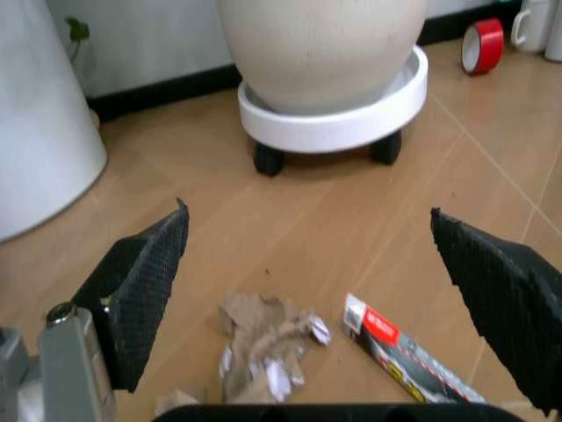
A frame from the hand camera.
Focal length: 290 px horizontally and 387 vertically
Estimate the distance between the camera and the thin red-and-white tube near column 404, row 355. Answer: 28.7cm
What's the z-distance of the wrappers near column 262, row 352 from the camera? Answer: 30.7cm
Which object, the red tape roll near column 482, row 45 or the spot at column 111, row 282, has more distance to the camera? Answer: The red tape roll near column 482, row 45
